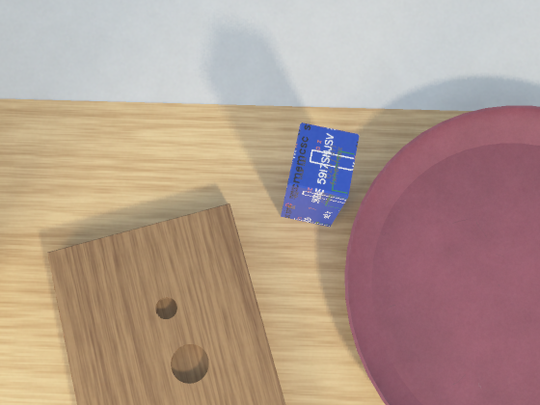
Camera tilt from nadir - 14°
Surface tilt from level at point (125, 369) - 0°
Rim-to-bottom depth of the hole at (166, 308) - 0.5 cm
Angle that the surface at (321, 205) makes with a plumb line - 0°
